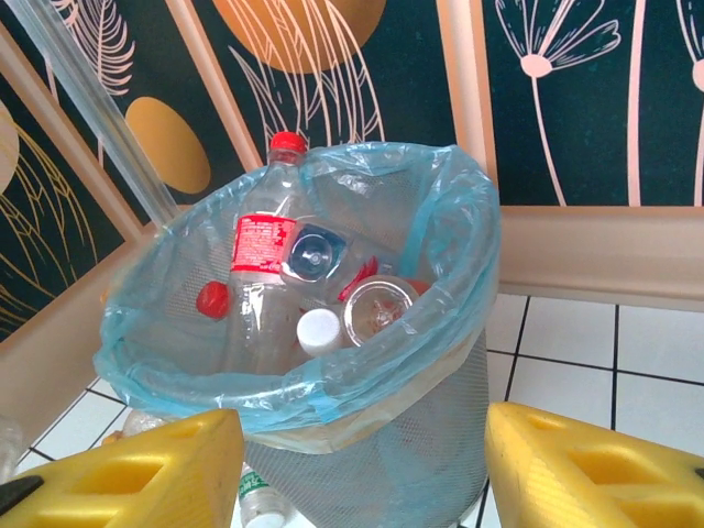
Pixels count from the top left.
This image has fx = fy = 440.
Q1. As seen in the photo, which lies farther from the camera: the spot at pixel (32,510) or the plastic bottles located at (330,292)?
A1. It would be the plastic bottles located at (330,292).

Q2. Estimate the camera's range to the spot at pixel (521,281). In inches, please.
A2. It's roughly 23.2in from the lens.

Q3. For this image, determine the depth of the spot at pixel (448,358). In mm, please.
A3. Roughly 230mm from the viewpoint.

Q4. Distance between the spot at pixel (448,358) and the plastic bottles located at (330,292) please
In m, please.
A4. Straight line: 0.105m.

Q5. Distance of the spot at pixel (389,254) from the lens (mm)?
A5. 346mm or so.

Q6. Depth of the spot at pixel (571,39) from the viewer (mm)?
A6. It's roughly 398mm from the lens.

